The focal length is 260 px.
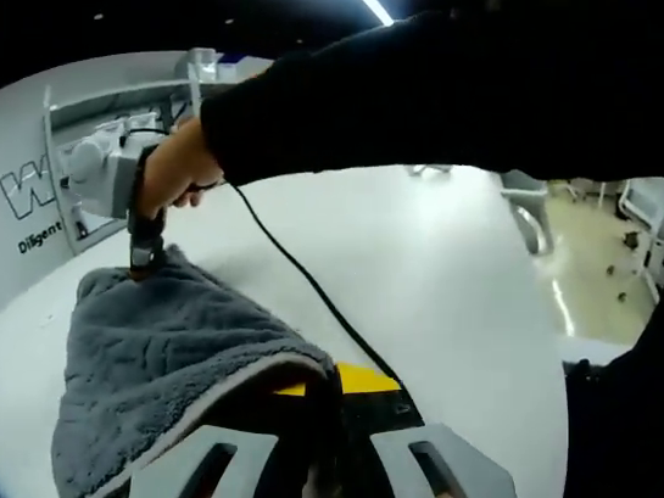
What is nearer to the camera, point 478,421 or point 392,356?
point 478,421

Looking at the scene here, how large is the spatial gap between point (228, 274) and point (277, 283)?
0.233 feet

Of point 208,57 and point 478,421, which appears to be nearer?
point 478,421

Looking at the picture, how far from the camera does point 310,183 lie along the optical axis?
28.44 inches

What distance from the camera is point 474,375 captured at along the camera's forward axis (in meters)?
0.11

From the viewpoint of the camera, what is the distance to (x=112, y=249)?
528mm

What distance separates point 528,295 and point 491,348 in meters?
0.07

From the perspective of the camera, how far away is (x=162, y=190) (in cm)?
17.9

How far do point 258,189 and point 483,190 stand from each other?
66.9 cm

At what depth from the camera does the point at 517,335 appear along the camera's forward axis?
0.413ft

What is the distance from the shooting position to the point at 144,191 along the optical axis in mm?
176

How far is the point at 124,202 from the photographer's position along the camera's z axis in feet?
0.56

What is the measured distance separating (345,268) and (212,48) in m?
3.98

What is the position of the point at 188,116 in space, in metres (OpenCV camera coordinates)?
(-1.725, -1.632, 2.490)

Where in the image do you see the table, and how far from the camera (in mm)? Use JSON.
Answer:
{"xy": [437, 267], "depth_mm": 218}

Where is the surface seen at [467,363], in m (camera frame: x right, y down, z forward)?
(0.077, 0.063, 0.120)

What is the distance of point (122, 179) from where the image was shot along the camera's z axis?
0.517 feet

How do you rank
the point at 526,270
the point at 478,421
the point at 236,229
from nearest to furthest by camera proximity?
the point at 478,421
the point at 526,270
the point at 236,229
